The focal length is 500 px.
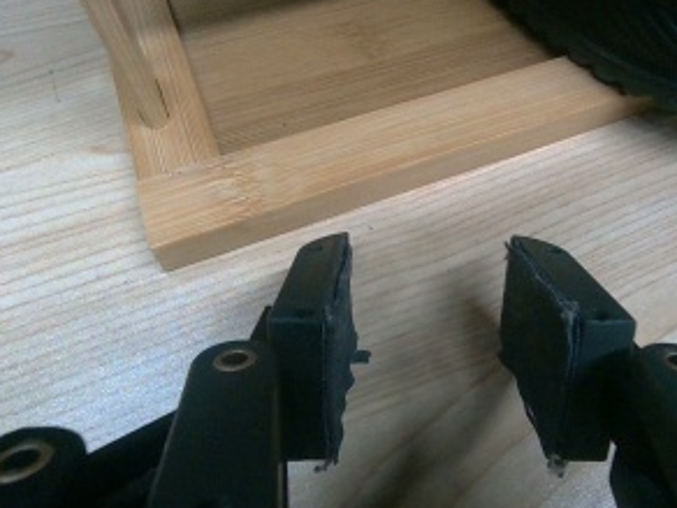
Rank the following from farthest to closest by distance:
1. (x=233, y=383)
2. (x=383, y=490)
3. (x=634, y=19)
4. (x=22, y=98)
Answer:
(x=22, y=98), (x=634, y=19), (x=383, y=490), (x=233, y=383)

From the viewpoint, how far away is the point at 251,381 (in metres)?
0.066

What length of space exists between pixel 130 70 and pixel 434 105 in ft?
0.237

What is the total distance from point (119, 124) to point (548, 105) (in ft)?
0.383

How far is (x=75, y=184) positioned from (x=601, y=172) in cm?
13.7

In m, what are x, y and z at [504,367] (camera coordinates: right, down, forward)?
(0.035, 0.024, 0.102)

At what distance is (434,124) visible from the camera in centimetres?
12.6

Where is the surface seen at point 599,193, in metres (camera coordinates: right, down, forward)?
(0.068, -0.016, 0.125)

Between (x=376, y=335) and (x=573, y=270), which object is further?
(x=376, y=335)

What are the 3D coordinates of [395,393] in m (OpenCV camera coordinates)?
(0.012, 0.028, 0.101)

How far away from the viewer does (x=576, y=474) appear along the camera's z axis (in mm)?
91

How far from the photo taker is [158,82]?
0.453ft

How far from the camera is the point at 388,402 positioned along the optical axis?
100 millimetres

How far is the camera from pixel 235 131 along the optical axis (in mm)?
134

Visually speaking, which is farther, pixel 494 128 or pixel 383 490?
pixel 494 128

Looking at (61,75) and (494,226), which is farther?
(61,75)

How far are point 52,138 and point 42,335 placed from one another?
0.195 feet

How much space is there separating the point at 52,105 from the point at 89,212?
0.043 m

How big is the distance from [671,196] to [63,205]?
6.10 inches

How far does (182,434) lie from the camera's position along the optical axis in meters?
0.058

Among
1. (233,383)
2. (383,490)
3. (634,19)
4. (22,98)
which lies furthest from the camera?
(22,98)

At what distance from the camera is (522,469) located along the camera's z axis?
92 millimetres

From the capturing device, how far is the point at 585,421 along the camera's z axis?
0.069 m
